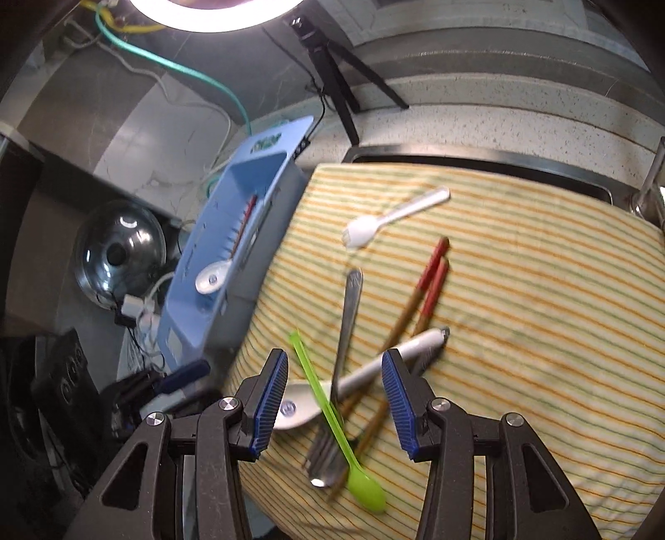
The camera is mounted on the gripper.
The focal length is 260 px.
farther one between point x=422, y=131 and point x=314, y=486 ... point x=422, y=131
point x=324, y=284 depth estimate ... 0.243 m
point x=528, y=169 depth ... 0.188 m
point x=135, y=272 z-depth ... 0.553 m
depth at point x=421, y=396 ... 0.081 m
